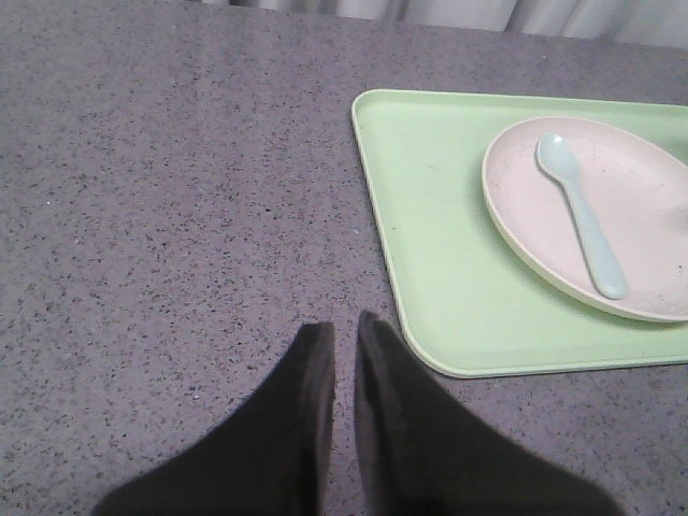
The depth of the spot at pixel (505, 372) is thirty-one centimetres.
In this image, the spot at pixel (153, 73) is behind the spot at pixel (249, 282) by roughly eleven centimetres.
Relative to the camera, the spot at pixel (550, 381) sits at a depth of thirty-two centimetres.
